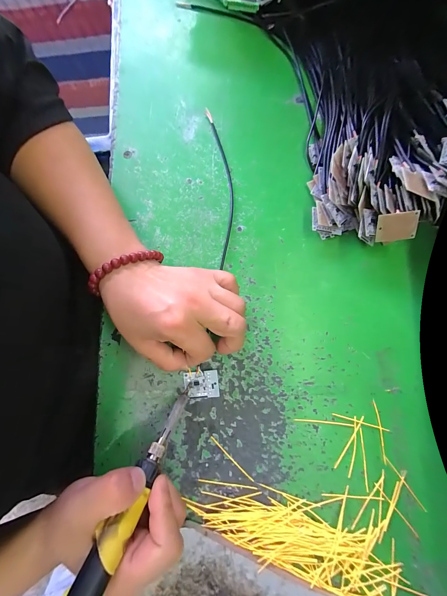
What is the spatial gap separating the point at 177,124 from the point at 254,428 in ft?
1.089

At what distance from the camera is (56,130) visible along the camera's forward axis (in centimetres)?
22.5

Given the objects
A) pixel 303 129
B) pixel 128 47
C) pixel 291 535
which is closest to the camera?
pixel 291 535

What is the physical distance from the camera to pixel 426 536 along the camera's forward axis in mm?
220

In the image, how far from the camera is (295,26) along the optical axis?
303mm

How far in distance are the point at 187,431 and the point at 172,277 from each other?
144 millimetres

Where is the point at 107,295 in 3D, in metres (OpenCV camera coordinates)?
(-0.095, -0.002, 0.211)

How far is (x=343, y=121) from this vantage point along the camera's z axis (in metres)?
0.263

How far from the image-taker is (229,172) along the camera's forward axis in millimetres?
279

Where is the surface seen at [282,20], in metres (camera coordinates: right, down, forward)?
(0.068, -0.320, 0.297)

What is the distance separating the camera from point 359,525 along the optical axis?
8.68 inches

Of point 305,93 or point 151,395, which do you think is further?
point 305,93

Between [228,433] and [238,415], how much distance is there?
1.9 cm

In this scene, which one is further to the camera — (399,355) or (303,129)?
(303,129)

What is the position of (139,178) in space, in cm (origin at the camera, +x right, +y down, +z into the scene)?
(-9.2, -13.1, 28.3)

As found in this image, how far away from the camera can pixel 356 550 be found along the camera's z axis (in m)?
0.215

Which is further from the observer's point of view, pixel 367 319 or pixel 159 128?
pixel 159 128

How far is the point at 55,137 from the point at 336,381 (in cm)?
33.4

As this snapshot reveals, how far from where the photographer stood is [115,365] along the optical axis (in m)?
0.252

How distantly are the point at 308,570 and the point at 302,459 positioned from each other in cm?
8.3

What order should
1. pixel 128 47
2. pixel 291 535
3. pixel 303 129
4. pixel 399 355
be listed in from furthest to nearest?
pixel 128 47 > pixel 303 129 > pixel 399 355 > pixel 291 535

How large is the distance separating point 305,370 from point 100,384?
0.650 ft

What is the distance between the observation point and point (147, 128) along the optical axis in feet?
0.955
